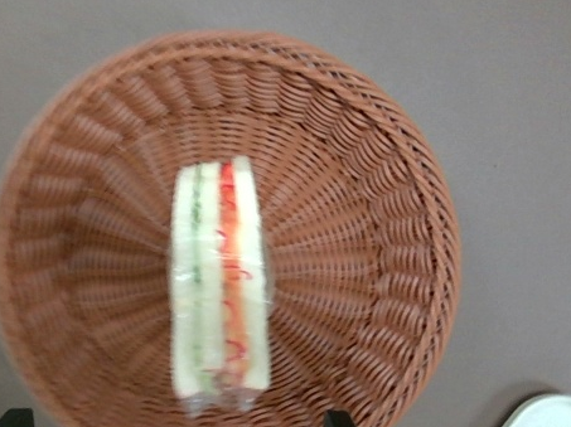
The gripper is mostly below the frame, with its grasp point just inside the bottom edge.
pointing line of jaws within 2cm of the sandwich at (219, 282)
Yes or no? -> No
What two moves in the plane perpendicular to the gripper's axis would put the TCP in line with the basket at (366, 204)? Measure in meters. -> right 0.113, up 0.062
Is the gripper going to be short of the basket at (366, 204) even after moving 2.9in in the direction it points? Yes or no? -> Yes
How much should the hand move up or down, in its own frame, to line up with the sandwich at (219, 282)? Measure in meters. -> up 0.027
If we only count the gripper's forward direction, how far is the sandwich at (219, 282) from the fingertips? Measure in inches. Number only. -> 3.4
